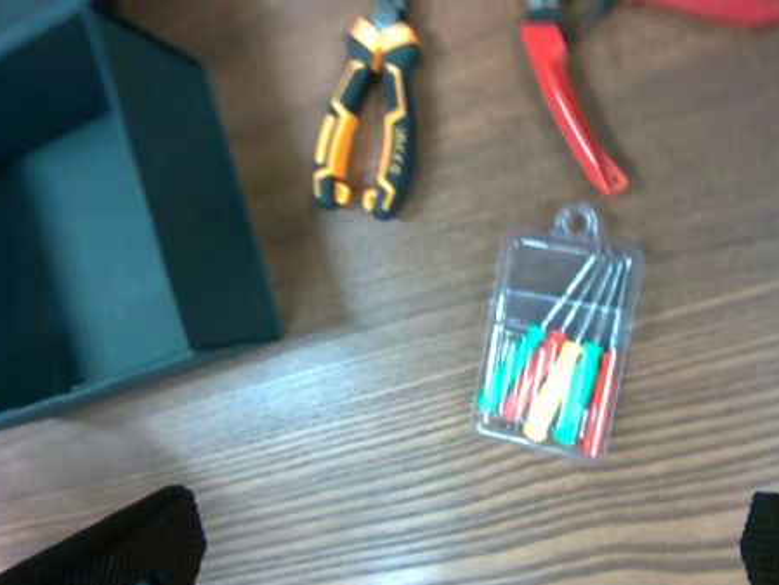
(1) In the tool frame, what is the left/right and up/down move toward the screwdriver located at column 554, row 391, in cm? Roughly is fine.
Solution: right by 4 cm, then down by 8 cm
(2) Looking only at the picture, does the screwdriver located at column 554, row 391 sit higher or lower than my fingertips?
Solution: higher
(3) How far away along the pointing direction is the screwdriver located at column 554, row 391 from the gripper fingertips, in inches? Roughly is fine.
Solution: 7 in
